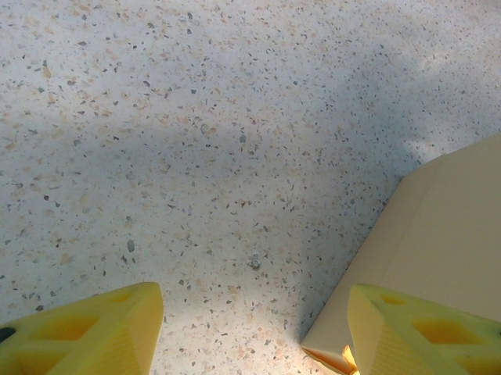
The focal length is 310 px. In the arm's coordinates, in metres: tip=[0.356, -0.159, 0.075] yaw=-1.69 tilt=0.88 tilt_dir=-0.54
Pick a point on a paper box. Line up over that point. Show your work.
Paper box: at (432, 246)
Going straight down, the gripper lands at: (197, 292)
Gap right in the picture ~ 0.095 m
Gap up in the picture ~ 0.022 m
Picture right, in the arm's axes = (cos(yaw), sin(yaw)) = (cos(-1.69), sin(-1.69)) = (-0.119, -0.993)
Picture up, in the arm's axes = (-sin(yaw), cos(yaw)) = (0.993, -0.119)
Move = gap right * picture right + gap up * picture up = 0.095 * (-0.119, -0.993) + 0.022 * (0.993, -0.119) = (0.011, -0.097) m
New position = tip + move = (0.356, -0.159) + (0.011, -0.097) = (0.367, -0.256) m
Distance to move = sqrt(0.011**2 + (-0.097)**2) = 0.098 m
Already lined up (within 0.02 m)? 0.098 >= 0.02, so no
